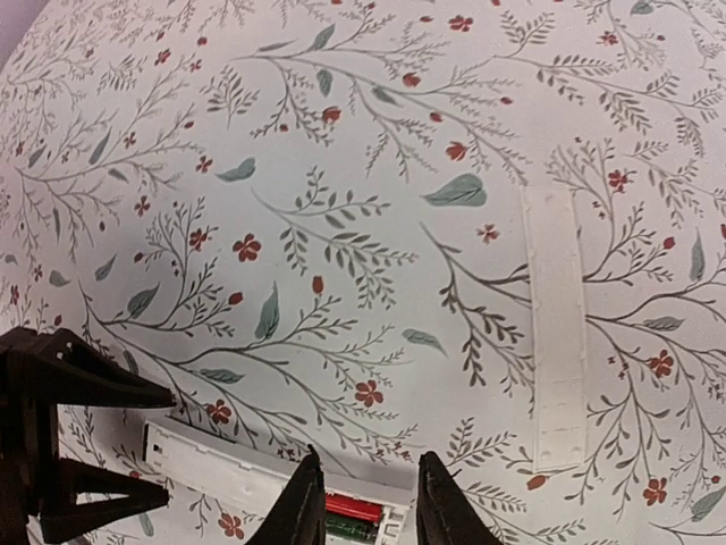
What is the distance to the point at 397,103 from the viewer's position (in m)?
0.213

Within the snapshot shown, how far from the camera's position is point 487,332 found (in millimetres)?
185

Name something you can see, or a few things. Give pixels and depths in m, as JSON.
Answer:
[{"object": "thin white cover strip", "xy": [556, 341], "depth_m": 0.177}]

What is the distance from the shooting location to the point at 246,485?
16.8 cm

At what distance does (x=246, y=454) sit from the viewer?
0.591 feet

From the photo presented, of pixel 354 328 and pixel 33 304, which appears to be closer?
pixel 354 328

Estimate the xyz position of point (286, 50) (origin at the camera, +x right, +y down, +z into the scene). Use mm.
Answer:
(-54, -151, 234)

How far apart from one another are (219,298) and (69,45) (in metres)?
0.380

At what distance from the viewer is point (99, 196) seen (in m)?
0.243

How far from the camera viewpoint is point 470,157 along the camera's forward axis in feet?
0.658

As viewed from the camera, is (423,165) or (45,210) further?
(45,210)

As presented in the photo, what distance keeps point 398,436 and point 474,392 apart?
44 mm

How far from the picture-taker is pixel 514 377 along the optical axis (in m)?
0.179

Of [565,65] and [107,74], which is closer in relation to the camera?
[565,65]

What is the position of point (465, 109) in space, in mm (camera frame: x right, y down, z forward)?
(58, -92, 206)

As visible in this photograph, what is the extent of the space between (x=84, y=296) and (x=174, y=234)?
0.309 ft

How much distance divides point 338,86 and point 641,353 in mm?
235

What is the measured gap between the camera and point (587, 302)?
7.00 inches
